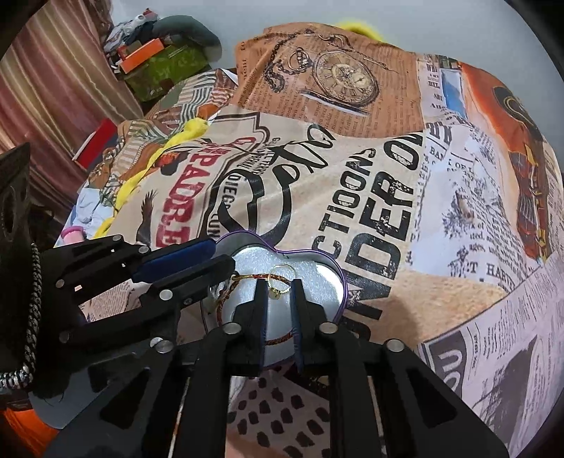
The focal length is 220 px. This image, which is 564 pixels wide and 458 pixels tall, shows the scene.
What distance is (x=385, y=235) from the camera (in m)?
0.155

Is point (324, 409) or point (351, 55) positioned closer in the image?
point (324, 409)

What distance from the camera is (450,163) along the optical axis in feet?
0.545

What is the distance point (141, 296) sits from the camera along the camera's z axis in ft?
0.310

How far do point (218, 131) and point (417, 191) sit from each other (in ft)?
1.075

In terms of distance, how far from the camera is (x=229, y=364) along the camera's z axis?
0.065 metres

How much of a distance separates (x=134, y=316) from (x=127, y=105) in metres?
1.784

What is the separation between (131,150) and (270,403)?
80.5 centimetres

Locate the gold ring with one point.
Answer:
(279, 282)

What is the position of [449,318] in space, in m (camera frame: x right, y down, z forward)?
(0.112, 0.055, 0.098)

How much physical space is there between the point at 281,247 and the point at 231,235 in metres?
0.044

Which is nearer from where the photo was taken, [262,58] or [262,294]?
[262,294]

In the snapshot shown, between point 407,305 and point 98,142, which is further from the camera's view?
point 98,142

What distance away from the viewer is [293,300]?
10.3 centimetres

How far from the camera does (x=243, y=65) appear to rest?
0.348 meters

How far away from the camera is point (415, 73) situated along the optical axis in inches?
12.40

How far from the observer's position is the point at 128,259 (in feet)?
0.362

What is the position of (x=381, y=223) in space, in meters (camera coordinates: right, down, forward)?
(0.086, -0.008, 0.159)
